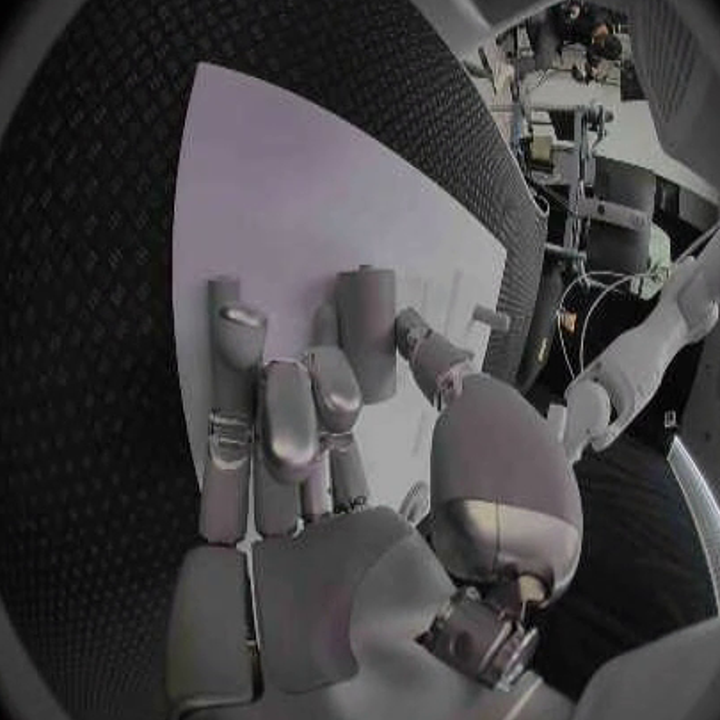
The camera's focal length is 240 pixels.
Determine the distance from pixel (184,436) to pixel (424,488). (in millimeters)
About 297 millimeters.

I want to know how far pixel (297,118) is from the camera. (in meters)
About 0.096 meters.

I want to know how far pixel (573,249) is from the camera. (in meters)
About 0.793 meters.

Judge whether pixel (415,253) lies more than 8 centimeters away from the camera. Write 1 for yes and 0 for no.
1

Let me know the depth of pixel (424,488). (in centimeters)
About 31.0 centimeters.

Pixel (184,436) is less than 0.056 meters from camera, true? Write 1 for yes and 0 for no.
0

